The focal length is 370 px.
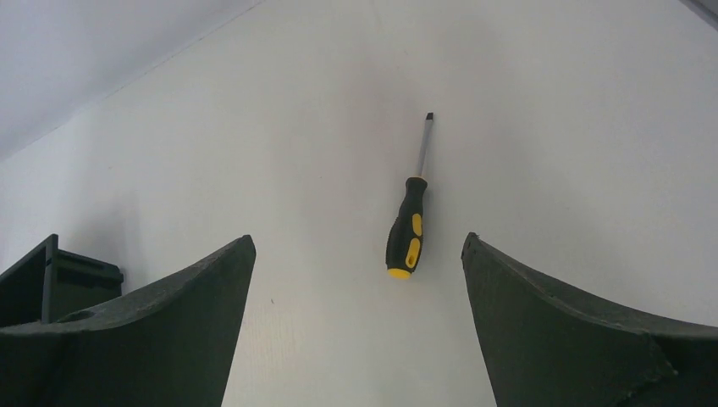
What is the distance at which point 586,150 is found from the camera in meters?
0.262

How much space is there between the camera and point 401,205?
28.9 cm

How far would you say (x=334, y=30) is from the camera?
0.420 meters

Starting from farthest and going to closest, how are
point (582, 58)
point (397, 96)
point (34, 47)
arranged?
point (34, 47), point (397, 96), point (582, 58)

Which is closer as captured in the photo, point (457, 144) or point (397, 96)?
point (457, 144)

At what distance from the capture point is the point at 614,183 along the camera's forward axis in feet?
0.805

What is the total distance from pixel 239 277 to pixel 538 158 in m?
0.235

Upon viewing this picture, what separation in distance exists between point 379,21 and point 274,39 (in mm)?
142

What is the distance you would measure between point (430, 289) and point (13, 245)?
1.913 ft

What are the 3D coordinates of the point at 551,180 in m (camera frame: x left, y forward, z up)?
(-0.137, 0.262, 0.017)

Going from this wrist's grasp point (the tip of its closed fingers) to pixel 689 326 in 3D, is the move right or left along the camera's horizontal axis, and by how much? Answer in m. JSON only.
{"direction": "right", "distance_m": 0.061}

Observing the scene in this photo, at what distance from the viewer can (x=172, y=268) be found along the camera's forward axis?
1.208ft

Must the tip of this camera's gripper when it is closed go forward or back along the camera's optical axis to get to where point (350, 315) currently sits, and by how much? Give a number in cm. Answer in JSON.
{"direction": "forward", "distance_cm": 12.9}

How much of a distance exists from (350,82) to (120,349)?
0.349 metres

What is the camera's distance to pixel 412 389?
242 millimetres

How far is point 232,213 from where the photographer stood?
367 mm

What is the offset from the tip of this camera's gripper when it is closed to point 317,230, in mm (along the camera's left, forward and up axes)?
(37, 171, -6)

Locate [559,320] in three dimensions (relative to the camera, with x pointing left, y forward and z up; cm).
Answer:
(-4.2, 7.7, -2.5)

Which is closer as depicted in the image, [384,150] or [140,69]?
[384,150]

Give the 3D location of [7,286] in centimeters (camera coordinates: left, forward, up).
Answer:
(36.1, 36.8, -8.4)

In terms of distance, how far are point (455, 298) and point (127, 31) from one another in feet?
2.039

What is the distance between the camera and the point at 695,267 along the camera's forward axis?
0.210 m

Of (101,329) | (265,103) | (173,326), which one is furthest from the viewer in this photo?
(265,103)

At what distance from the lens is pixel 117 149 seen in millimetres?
495

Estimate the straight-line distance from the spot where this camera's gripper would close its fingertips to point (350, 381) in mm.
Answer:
156

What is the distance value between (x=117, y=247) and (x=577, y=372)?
0.473m

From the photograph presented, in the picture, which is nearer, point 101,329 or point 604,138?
point 101,329
